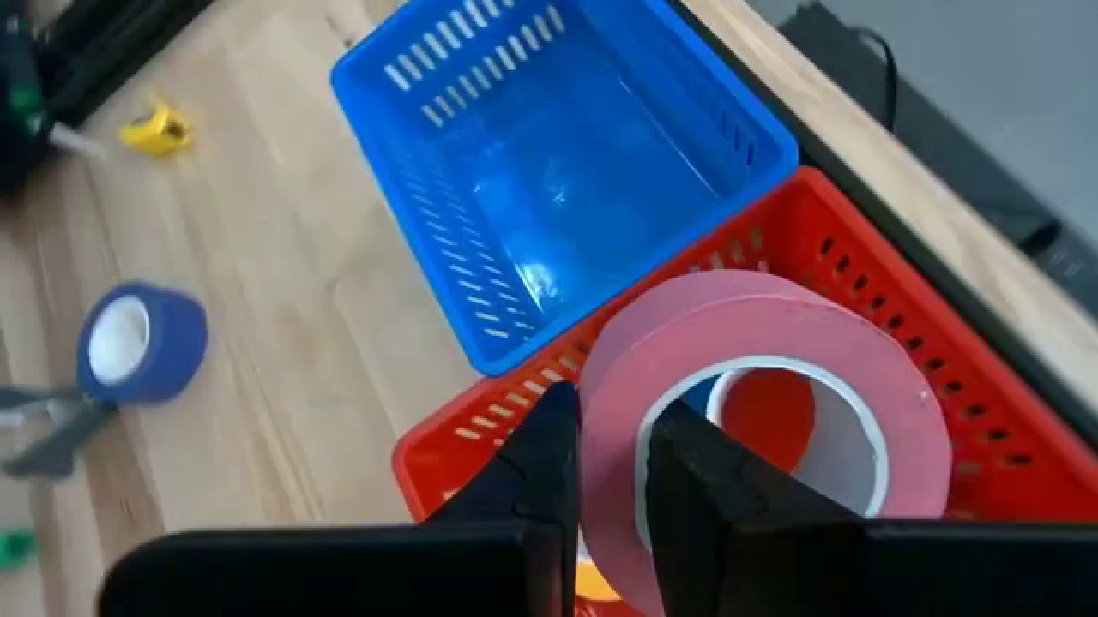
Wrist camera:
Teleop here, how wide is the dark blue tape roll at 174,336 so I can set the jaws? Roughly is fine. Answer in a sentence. It measures about 0.07 metres.
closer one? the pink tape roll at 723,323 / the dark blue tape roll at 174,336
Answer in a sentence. The pink tape roll is closer to the camera.
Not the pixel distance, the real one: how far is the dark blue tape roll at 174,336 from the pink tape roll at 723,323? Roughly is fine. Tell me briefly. Approximately 0.29 metres.
